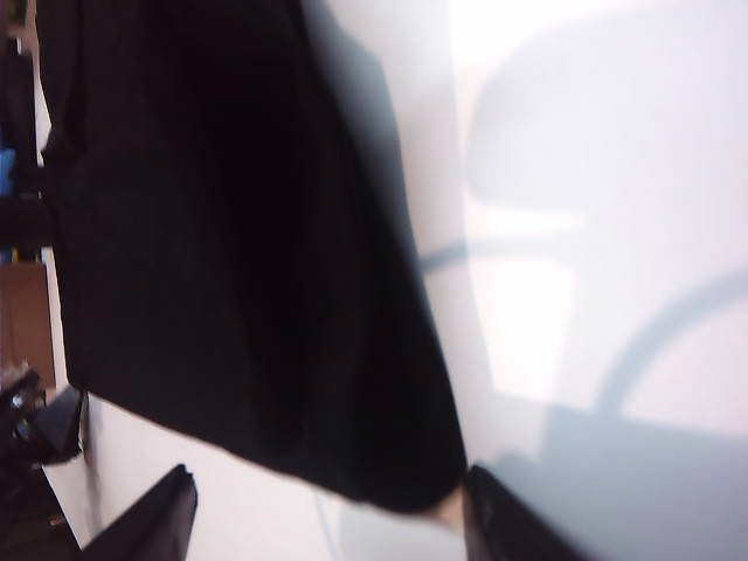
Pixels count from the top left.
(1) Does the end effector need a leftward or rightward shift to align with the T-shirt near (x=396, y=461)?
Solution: right
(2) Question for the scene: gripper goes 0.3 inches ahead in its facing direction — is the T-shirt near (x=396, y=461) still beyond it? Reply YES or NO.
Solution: YES
